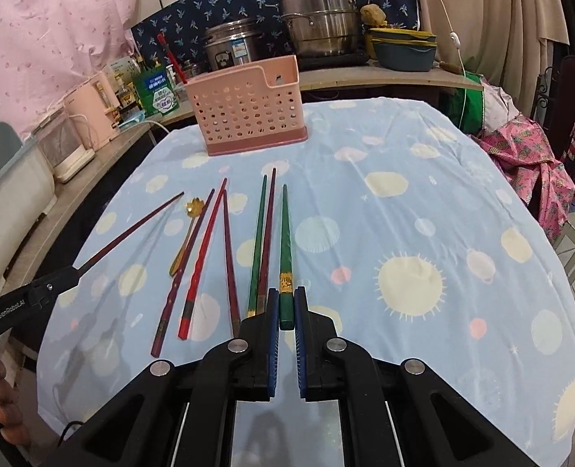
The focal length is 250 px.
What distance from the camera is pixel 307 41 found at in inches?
27.09

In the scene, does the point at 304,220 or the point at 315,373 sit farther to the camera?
the point at 304,220

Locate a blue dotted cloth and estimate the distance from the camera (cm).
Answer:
(408, 225), 24.0 cm

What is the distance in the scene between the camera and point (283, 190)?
1.035ft

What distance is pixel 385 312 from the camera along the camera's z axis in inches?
7.36

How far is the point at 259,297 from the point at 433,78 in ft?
2.562

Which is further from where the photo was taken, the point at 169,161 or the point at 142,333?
the point at 169,161

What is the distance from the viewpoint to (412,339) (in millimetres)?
166

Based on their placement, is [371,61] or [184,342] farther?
[371,61]

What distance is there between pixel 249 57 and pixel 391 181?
2.830 feet

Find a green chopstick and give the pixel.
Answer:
[285, 241]

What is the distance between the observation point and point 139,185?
1.357ft

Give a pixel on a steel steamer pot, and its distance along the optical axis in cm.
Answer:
[318, 18], 60.1 cm

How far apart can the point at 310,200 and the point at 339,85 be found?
50.1cm

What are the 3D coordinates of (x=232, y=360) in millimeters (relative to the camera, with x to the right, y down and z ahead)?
(-17, 39, 68)

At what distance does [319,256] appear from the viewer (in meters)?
0.239

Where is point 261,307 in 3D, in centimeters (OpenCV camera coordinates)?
(-2.2, 6.3, 20.9)

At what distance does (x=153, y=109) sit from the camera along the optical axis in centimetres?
70.4

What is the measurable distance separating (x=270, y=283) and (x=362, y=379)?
173 millimetres

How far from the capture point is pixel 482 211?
9.10 inches
